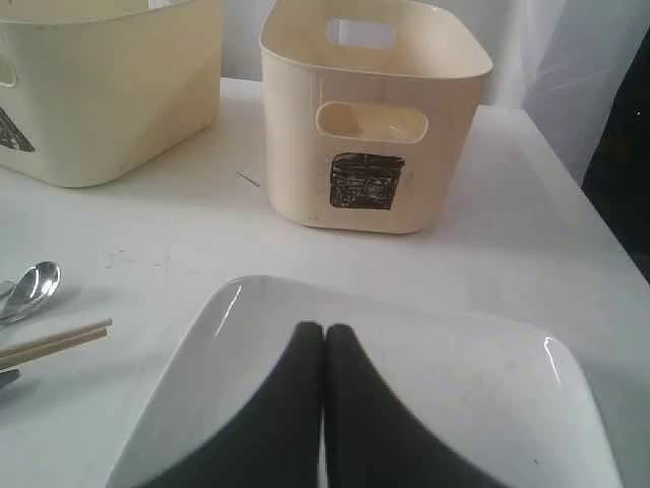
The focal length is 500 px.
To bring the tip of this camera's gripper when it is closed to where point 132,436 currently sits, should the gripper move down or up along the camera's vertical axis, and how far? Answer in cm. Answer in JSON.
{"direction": "down", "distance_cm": 8.4}

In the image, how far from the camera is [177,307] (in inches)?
14.41

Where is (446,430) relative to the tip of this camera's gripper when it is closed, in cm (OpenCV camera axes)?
(7.2, 8.9, 17.5)

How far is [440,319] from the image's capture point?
1.185 feet

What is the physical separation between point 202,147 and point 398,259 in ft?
0.934

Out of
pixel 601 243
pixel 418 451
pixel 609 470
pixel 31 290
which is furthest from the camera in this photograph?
pixel 601 243

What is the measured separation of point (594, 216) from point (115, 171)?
0.483 meters

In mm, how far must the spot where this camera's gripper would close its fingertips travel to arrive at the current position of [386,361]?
226

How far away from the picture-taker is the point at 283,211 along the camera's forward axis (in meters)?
0.457

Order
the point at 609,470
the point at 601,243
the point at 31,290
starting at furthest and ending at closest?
the point at 601,243
the point at 31,290
the point at 609,470

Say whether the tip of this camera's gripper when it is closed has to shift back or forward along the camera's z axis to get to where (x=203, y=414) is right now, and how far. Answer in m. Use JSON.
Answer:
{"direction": "forward", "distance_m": 0.172}

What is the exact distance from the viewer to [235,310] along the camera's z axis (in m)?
0.361

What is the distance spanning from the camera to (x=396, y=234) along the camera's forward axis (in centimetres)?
46.2

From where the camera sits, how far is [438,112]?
0.354m

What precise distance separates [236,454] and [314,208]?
368mm

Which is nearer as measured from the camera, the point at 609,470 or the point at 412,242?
the point at 609,470

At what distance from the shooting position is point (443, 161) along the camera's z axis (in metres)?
0.391

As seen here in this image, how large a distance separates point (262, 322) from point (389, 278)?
0.115 m

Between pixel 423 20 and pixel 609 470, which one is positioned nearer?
pixel 609 470

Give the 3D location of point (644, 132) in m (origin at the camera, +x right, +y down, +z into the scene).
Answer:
(0.458, -0.131, 0.721)

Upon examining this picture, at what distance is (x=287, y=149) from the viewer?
0.395 metres

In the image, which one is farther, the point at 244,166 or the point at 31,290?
the point at 244,166

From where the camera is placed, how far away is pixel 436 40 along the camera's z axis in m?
0.545

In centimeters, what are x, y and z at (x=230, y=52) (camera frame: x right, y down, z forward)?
(-14.6, -26.8, 78.4)

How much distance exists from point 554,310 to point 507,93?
549 mm

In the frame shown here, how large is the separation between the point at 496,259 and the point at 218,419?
272 millimetres

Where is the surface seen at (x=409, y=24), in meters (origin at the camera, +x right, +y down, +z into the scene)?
(0.097, -0.225, 0.568)
